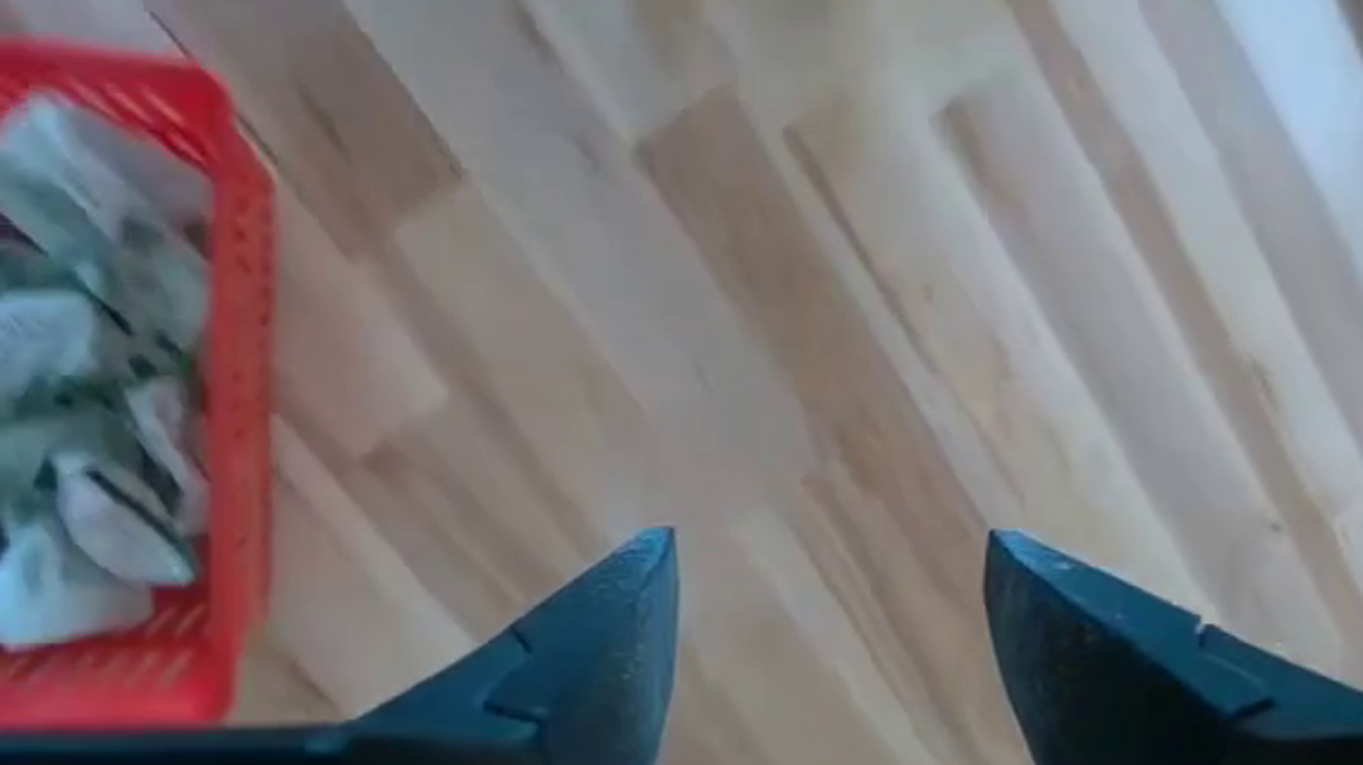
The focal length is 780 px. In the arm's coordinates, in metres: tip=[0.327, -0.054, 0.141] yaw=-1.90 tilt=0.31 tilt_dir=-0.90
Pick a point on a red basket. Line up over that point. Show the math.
Red basket: pixel (147, 675)
Where the gripper would land: (720, 436)
Error right in the image ~ -0.151 m
Error up in the image ~ -0.054 m
Image right, in the arm's axes = (cos(yaw), sin(yaw)) = (cos(-1.90), sin(-1.90)) = (-0.323, -0.946)
Image up, in the arm's axes = (-sin(yaw), cos(yaw)) = (0.946, -0.323)
Move = error right * image right + error up * image up = -0.151 * (-0.323, -0.946) + (-0.054) * (0.946, -0.323) = (-0.002, 0.160) m
Target = tip + move = (0.327, -0.054) + (-0.002, 0.160) = (0.325, 0.106) m
Length of the move = sqrt((-0.002)**2 + 0.160**2) = 0.160 m
Lined up before moving (within 0.02 m)? 0.160 >= 0.02, so no
